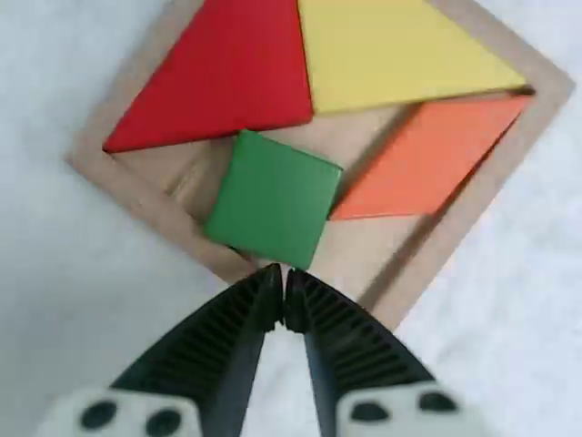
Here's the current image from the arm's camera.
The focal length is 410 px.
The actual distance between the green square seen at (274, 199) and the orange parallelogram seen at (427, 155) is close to two inches.
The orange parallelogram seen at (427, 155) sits five inches from the camera.
